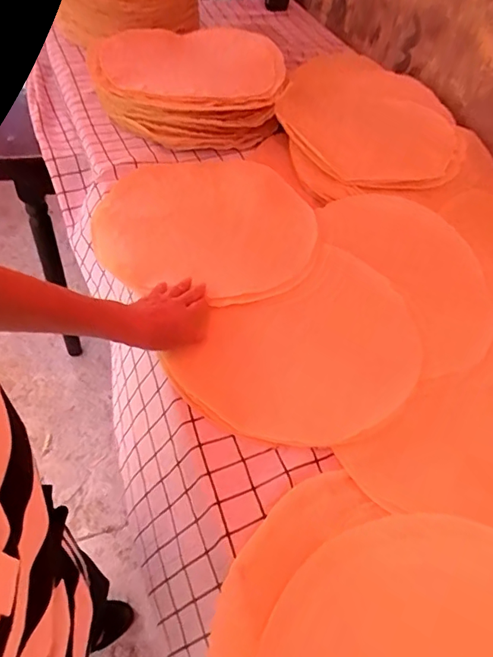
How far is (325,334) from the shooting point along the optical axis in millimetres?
669

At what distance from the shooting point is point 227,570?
47.9 centimetres

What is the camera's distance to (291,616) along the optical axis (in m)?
0.442

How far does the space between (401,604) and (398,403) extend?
0.231m

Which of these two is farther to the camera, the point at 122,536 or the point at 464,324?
the point at 122,536

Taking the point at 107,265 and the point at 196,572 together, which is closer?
the point at 196,572

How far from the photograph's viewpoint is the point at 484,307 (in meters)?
0.714

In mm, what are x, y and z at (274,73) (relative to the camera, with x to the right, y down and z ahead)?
(60, -542, 1013)

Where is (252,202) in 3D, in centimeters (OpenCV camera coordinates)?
(1.0, -22.6, 85.4)

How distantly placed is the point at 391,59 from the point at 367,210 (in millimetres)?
826

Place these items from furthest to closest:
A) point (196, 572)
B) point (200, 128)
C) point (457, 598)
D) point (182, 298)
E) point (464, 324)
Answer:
point (200, 128) → point (464, 324) → point (182, 298) → point (196, 572) → point (457, 598)

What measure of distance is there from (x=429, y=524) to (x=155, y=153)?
78.0 cm

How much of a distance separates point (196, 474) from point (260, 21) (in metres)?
1.427

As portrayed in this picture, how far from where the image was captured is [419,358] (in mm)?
639

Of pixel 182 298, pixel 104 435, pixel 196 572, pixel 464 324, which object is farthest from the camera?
pixel 104 435

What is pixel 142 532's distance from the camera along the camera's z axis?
0.602 meters

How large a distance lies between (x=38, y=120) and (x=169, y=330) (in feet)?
2.309

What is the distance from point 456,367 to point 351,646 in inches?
14.71

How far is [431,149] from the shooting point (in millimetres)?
1020

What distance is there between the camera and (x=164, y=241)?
2.539 feet

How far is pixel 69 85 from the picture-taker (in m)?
1.061

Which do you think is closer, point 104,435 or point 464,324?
point 464,324

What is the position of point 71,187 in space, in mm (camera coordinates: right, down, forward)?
(-347, -280, 944)
